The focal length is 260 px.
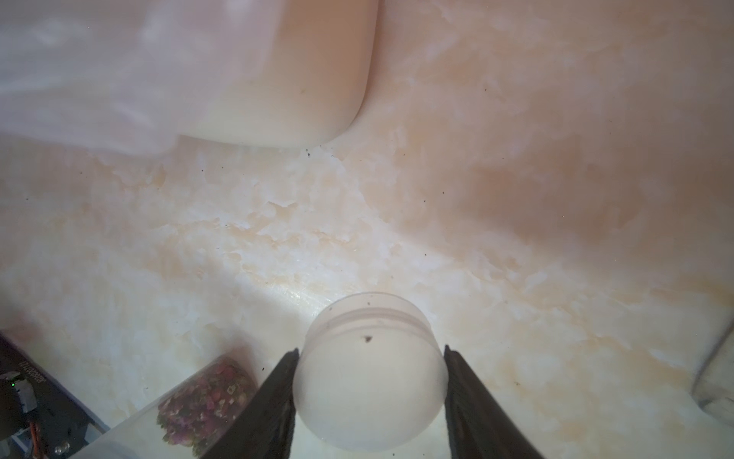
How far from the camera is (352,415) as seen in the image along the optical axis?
85 mm

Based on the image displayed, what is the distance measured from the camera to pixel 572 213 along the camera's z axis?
0.16 metres

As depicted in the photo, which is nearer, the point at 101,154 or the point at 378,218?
the point at 378,218

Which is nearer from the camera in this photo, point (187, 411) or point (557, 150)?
point (557, 150)

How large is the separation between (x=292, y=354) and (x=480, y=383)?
6.3 cm

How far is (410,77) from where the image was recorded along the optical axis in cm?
18.4

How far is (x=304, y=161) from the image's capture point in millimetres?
209

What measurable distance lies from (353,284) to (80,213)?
32.2 centimetres

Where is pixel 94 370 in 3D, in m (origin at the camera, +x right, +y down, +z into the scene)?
(-0.310, 0.156, 0.290)

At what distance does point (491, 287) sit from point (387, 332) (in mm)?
124

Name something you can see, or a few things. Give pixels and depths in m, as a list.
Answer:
- round lid (369, 381): 0.083 m

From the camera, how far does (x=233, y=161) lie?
22.7 cm

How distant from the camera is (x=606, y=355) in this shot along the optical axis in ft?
0.53

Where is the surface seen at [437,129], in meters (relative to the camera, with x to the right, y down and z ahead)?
(0.048, -0.060, 0.181)

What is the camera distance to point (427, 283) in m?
0.19

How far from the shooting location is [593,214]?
0.16 m

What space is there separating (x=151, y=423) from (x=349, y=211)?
0.18 metres

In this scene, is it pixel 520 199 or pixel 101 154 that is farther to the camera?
pixel 101 154
